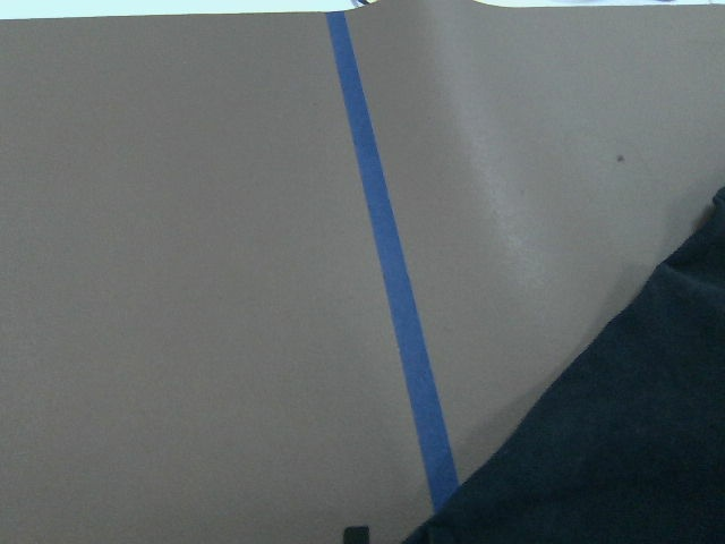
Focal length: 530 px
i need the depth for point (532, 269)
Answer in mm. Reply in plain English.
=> Point (532, 269) is at a depth of 215 mm.
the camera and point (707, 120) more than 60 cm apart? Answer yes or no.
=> No
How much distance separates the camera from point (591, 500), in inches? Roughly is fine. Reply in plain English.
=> In this image, the depth of point (591, 500) is roughly 7 in.
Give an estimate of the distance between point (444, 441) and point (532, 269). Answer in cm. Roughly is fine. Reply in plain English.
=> The real-world distance between point (444, 441) and point (532, 269) is approximately 8 cm.
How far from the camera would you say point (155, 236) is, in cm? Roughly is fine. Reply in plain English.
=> The estimated depth of point (155, 236) from the camera is 21 cm.
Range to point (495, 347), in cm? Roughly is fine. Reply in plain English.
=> The range from the camera to point (495, 347) is 20 cm.
